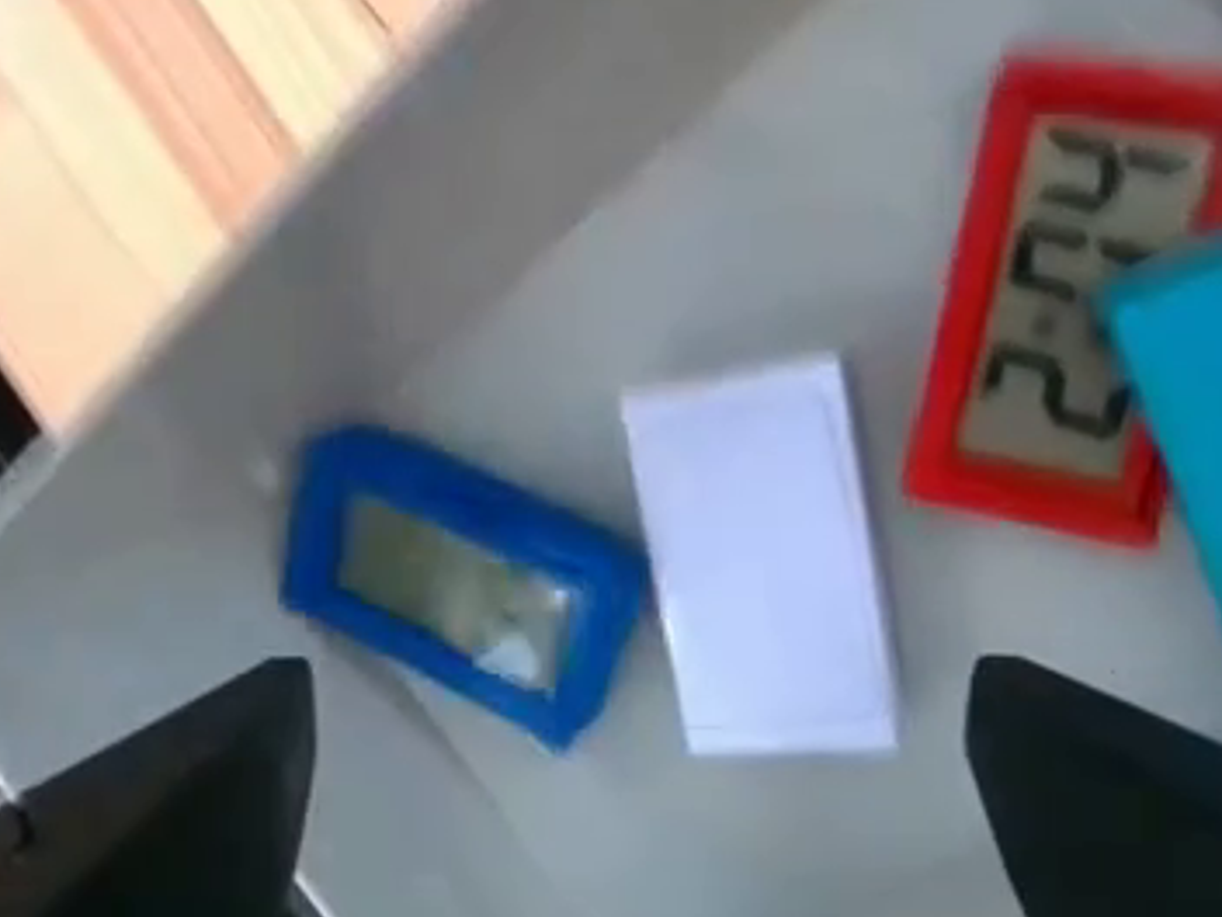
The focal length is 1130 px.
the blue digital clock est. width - 3.8cm
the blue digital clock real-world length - 6.5cm
